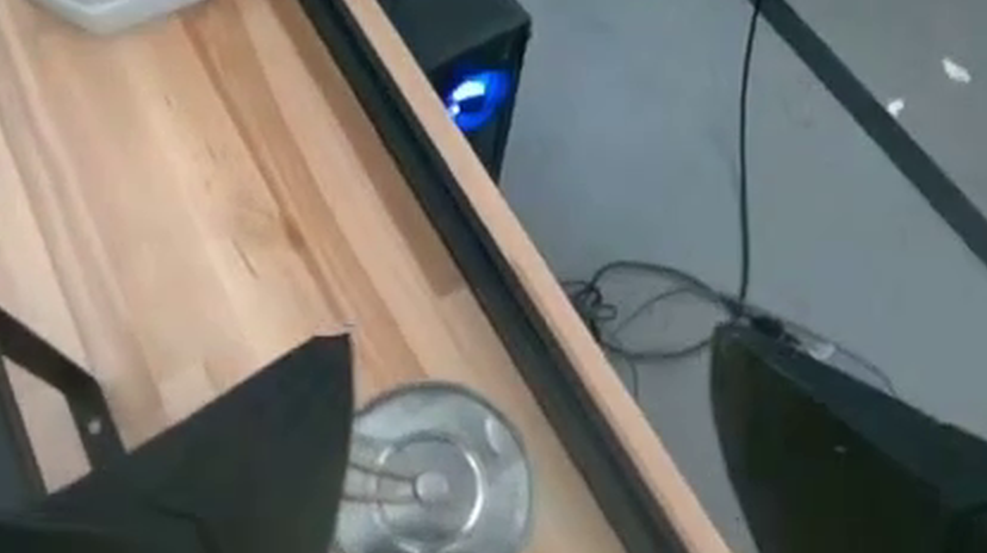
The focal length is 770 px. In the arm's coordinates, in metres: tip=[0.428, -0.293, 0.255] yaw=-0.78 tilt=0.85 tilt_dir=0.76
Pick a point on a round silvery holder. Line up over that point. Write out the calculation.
Round silvery holder: at (432, 532)
Where the gripper would land: (471, 526)
Offset right in the image ≈ -0.013 m
Offset up in the image ≈ -0.002 m
Image right, in the arm's axes = (cos(yaw), sin(yaw)) = (cos(-0.78), sin(-0.78)) = (0.711, -0.703)
Image up, in the arm's axes = (-sin(yaw), cos(yaw)) = (0.703, 0.711)
Move = offset right × image right + offset up × image up = -0.013 × (0.711, -0.703) + (-0.002) × (0.703, 0.711) = (-0.011, 0.008) m
New position = tip + move = (0.428, -0.293) + (-0.011, 0.008) = (0.417, -0.285) m
Distance to move = √((-0.011)² + 0.008²) = 0.014 m
Lined up already (within 0.02 m)? 0.014 < 0.02, so yes
